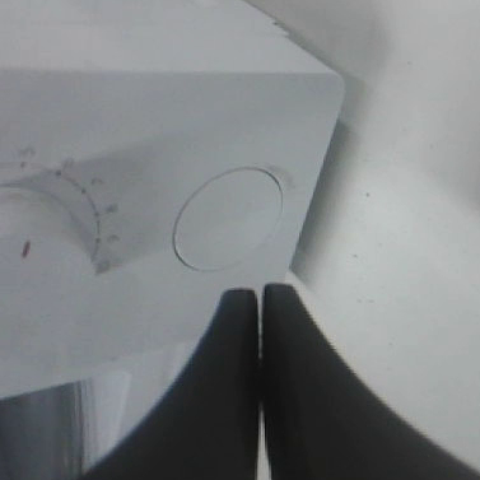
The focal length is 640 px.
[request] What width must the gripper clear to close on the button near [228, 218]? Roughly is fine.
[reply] Around 0.03 meters.
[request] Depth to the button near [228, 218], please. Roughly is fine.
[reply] Around 0.18 meters.
